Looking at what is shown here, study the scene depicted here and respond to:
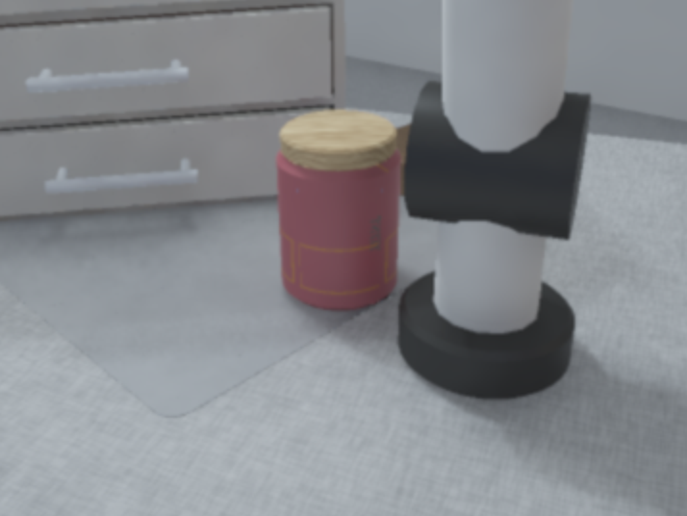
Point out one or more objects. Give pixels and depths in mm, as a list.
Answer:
- jar (339,208): 546 mm

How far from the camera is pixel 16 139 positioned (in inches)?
26.30

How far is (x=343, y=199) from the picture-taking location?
1.781 feet

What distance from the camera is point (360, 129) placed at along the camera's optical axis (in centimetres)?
56.1

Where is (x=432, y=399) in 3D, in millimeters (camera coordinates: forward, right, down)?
(512, 52, 84)

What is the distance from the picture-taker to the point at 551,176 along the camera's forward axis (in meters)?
0.443

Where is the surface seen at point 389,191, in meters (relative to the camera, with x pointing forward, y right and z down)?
(0.559, 0.030, -0.045)

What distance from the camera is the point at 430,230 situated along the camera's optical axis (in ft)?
2.291

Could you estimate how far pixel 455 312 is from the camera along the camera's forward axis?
51.4cm

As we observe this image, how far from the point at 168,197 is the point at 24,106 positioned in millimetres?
143

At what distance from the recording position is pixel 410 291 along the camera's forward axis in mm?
551

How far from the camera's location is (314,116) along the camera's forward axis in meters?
0.585
